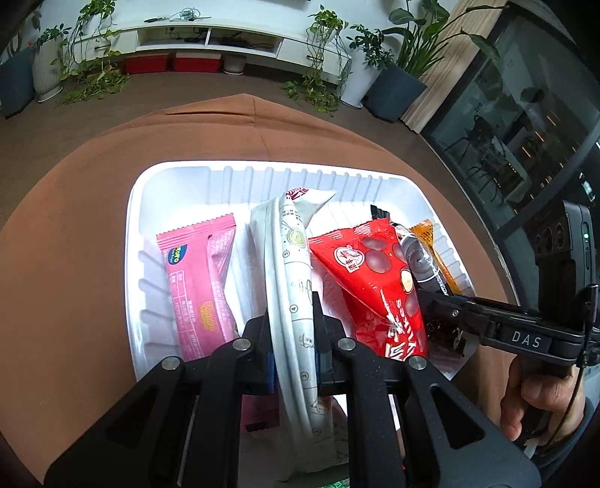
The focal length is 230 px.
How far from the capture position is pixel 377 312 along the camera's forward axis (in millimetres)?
128

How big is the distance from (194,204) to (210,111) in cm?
13.9

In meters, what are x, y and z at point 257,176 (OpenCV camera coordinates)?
(-0.029, -0.050, 0.174)

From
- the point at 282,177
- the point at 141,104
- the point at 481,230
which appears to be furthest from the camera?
the point at 481,230

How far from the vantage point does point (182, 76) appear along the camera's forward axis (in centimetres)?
119.3

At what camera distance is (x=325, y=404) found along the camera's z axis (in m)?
0.078

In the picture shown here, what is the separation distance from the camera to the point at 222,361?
0.071 meters

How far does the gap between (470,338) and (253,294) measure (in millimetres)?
160

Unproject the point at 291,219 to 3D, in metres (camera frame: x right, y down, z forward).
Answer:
(-0.001, -0.011, 0.112)

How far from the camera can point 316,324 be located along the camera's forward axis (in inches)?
3.65

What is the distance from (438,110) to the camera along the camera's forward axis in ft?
6.204

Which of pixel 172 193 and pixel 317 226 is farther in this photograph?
pixel 317 226

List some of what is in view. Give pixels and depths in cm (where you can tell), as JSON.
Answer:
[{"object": "pink packet", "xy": [195, 278]}, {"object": "orange packet", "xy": [428, 240]}, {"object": "brown tablecloth", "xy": [75, 263]}, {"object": "white packet", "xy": [289, 270], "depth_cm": 10.0}, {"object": "low white shelf", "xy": [210, 38]}, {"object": "white ribbed tray", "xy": [176, 176], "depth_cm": 14.8}]

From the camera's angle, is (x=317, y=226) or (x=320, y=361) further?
(x=317, y=226)

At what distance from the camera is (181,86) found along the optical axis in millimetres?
1125

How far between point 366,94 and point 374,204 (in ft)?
6.804

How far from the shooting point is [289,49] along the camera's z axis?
1196 mm

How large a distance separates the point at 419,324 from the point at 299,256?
101mm
